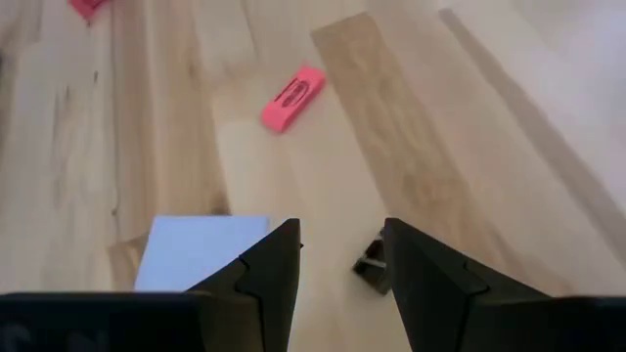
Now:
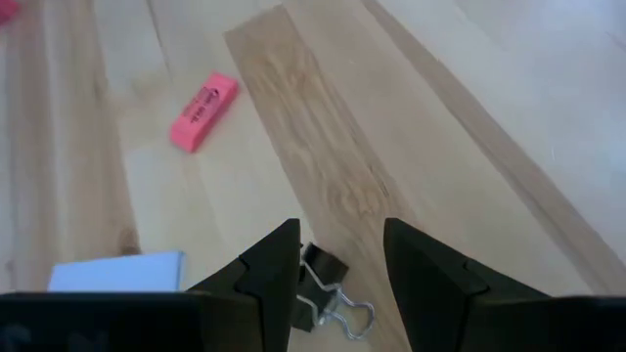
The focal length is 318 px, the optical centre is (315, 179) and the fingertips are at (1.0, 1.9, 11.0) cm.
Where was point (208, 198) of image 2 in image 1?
[294, 173]
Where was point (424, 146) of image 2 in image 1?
[494, 152]
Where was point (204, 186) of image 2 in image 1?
[291, 163]
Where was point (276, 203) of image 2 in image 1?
[355, 186]
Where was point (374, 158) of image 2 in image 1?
[448, 159]
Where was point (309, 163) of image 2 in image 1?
[388, 155]
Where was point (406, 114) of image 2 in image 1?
[479, 123]
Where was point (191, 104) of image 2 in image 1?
[282, 92]
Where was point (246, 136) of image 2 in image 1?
[331, 125]
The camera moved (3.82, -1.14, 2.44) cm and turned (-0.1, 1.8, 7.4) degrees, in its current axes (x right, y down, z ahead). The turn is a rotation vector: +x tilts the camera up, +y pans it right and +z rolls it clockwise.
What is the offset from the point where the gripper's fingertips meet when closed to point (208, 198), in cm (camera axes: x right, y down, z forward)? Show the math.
Same point in image 1: (294, 173)
Lens distortion: small
With the camera's turn undone = (294, 173) rotated by (0.1, -1.8, -7.4) degrees = (283, 176)
Parallax in x = 283 − 208 = 75 px
Pixels from centre = 283 − 315 = -32 px
Depth = (focal length × move right − pixels from centre × move ahead) ÷ parallax = (318 × 3.82 − (-32) × 2.44) ÷ 75 = (1214.76 − (-78.08)) ÷ 75 = 1292.84 ÷ 75 = 17.2 cm
Right of the camera = (x − centre x) × depth ÷ focal length = (208 − 315) × 17.2 ÷ 318 = -5.8 cm
Down from the camera = (y − centre y) × depth ÷ focal length = (198 − 179) × 17.2 ÷ 318 = 1.0 cm
From the fingertips = (right, down, depth) − fingertips = (-5.8, 1.0, 17.2) − (1.0, 1.9, 11.0) = (-6.8, -0.9, 6.2) cm
Between the fingers? no
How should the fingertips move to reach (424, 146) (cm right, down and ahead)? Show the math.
Same point in image 1: (494, 152)
Lens distortion: small
With the camera's turn undone = (494, 152) rotated by (0.1, -1.8, -7.4) degrees = (476, 130)
Parallax in x = 476 − 424 = 52 px
Pixels from centre = 476 − 315 = 161 px
Depth = (focal length × move right − pixels from centre × move ahead) ÷ parallax = (318 × 3.82 − 161 × 2.44) ÷ 52 = (1214.76 − 392.84) ÷ 52 = 821.92 ÷ 52 = 15.8 cm
Right of the camera = (x − centre x) × depth ÷ focal length = (424 − 315) × 15.8 ÷ 318 = 5.4 cm
Down from the camera = (y − centre y) × depth ÷ focal length = (146 − 179) × 15.8 ÷ 318 = -1.6 cm
From the fingertips = (right, down, depth) − fingertips = (5.4, -1.6, 15.8) − (1.0, 1.9, 11.0) = (4.4, -3.5, 4.8) cm
Between the fingers? no
